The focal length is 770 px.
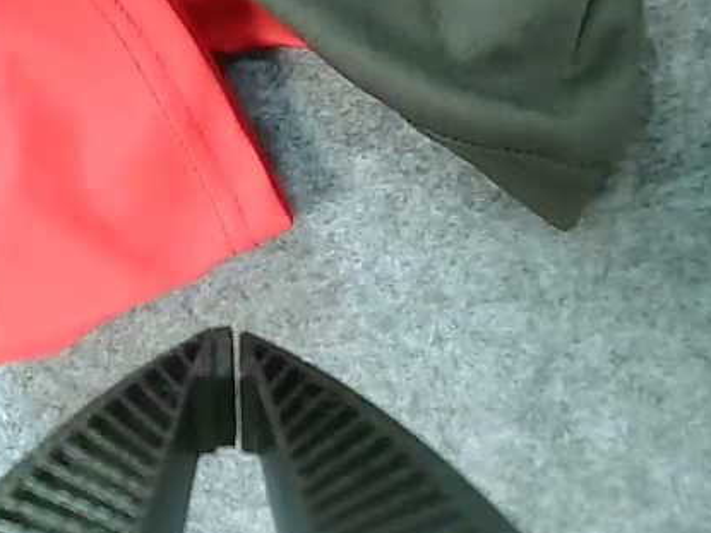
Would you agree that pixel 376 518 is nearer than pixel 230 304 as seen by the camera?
Yes

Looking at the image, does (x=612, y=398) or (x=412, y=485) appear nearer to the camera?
(x=412, y=485)

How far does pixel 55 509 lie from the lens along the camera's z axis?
8.8 centimetres

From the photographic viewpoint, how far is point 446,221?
0.211m

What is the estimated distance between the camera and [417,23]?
18.2 cm

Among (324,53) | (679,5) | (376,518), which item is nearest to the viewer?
(376,518)

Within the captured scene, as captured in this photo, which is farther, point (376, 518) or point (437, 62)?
point (437, 62)

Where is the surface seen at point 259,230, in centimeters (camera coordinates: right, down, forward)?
(-2.5, -0.9, 20.0)

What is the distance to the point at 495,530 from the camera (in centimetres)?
8.7

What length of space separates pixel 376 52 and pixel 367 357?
0.087 meters

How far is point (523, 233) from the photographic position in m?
0.206

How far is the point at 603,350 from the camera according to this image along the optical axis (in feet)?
0.668

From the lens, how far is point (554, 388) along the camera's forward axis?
0.207m

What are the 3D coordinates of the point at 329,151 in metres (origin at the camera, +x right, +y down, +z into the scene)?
(-0.007, -0.032, 0.217)

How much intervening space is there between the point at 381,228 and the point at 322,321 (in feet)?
0.104

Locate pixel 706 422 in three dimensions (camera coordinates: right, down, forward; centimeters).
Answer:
(8.4, 3.7, 19.9)

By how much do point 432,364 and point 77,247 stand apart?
0.100 m

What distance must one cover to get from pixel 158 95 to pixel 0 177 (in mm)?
47

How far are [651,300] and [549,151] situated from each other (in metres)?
0.049

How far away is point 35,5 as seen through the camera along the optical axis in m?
0.186

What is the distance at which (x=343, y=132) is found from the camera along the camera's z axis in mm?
216

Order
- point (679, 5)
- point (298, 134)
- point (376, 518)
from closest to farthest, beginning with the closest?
point (376, 518) < point (679, 5) < point (298, 134)

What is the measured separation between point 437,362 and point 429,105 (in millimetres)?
74
